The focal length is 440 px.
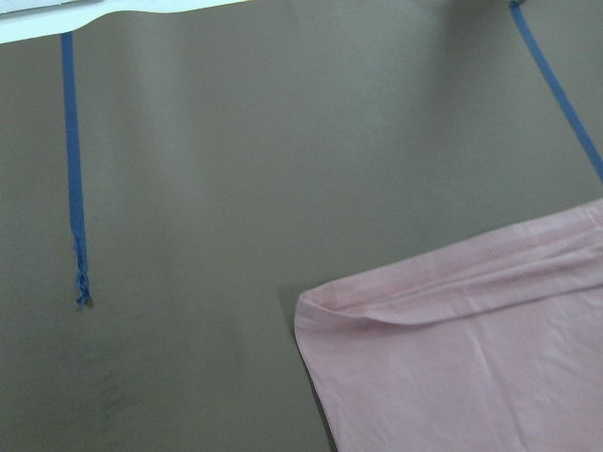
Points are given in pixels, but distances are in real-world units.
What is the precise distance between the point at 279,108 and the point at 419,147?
0.119m

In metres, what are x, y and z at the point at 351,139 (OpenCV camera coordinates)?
(0.040, -0.072, 0.353)

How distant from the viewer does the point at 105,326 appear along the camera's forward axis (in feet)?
0.953

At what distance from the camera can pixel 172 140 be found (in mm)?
344

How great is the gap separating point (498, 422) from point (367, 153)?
210mm

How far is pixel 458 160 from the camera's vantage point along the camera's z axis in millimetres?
351

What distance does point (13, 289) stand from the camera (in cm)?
29.6

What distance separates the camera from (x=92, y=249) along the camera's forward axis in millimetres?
309

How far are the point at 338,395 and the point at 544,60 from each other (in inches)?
13.51

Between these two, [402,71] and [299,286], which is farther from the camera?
[402,71]

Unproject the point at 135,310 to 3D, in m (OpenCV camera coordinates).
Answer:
(-0.112, 0.055, 0.295)

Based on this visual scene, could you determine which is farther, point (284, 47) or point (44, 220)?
point (284, 47)

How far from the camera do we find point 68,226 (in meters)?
0.314

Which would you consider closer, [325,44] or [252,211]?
[252,211]

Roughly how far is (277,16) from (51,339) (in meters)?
0.320

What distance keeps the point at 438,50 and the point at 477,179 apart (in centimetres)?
13.1

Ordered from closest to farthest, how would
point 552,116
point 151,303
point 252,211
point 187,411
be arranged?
point 187,411, point 151,303, point 252,211, point 552,116

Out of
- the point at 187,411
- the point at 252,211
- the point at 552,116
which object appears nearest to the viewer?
the point at 187,411

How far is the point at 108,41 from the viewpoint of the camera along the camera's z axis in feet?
1.233

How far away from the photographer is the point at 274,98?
364 millimetres

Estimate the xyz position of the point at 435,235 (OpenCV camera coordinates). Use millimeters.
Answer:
(100, 5, 327)

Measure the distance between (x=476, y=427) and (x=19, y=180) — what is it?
363 mm

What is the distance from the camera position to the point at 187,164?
33.7 cm
